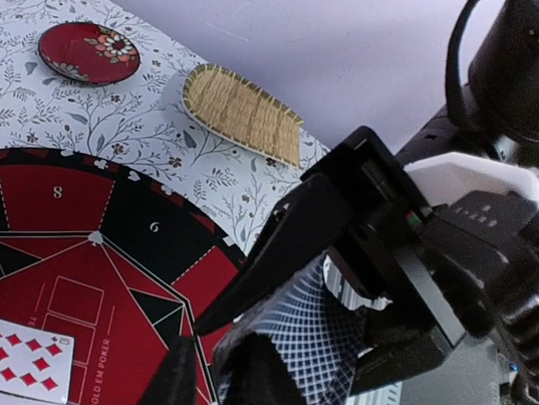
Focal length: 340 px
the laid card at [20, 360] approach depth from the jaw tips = 69 millimeters.
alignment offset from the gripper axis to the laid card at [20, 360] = 163 millimeters left, 143 millimeters down.
